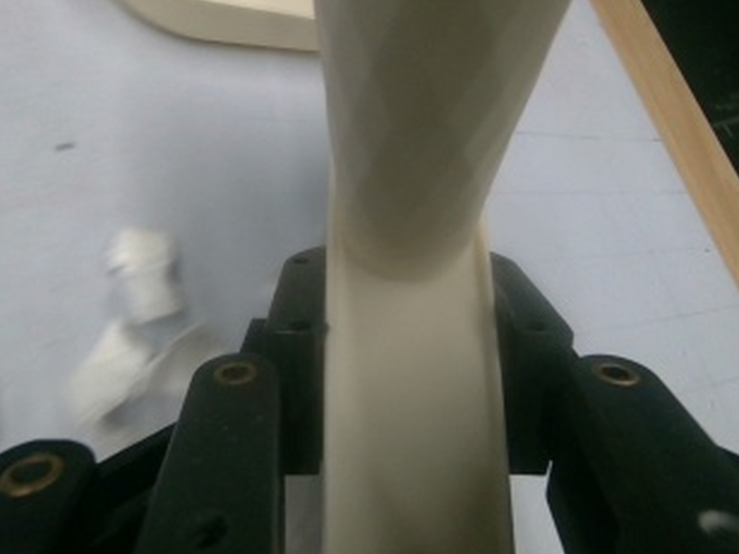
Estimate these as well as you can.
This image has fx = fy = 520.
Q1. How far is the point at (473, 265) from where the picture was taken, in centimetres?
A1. 9.4 centimetres

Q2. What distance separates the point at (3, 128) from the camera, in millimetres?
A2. 136 millimetres

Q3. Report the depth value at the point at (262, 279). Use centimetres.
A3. 15.0 centimetres

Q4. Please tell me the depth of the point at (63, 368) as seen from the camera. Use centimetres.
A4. 12.0 centimetres

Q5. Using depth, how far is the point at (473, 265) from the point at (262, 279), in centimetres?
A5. 7.5 centimetres

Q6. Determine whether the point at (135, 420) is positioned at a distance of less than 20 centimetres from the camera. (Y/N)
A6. Y

